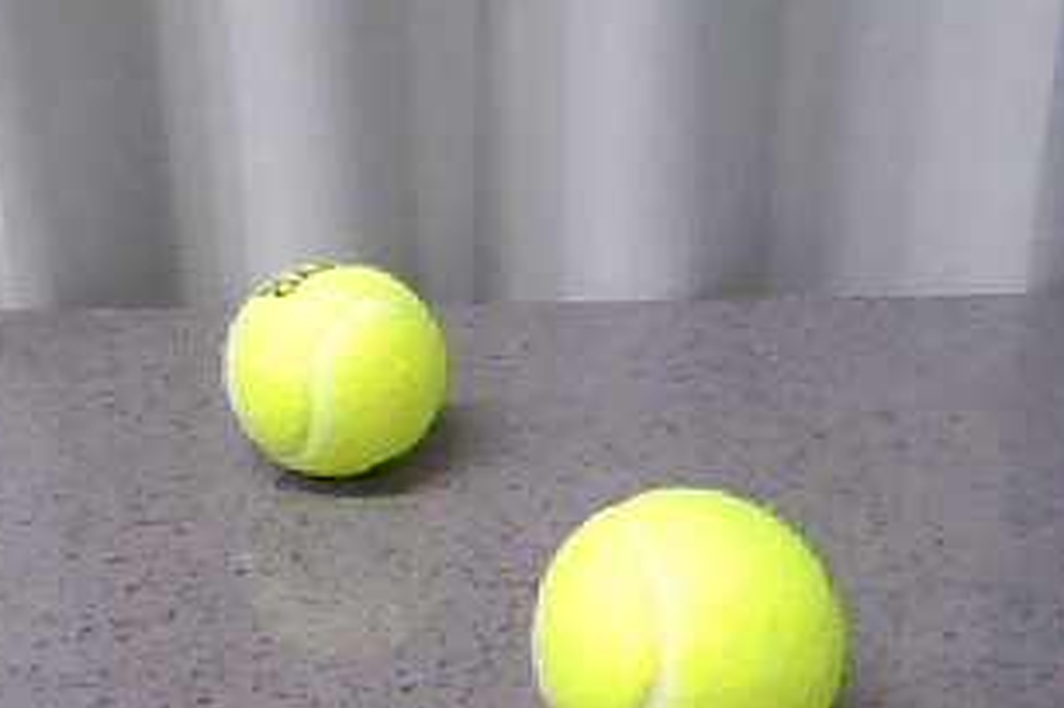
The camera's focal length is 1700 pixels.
Input: If you slide a sheet of paper up over the printed photo from its bottom edge, which of the tennis ball at (685, 647) or the yellow ball at (333, 360) gets hidden first?
Output: the tennis ball
Input: In this photo, which way should my eyes move to go from the yellow ball at (333, 360) to the tennis ball at (685, 647), right or left?
Output: right
Input: If someone said the tennis ball at (685, 647) is to the right of the yellow ball at (333, 360) in this photo, would they be wrong?
Output: no
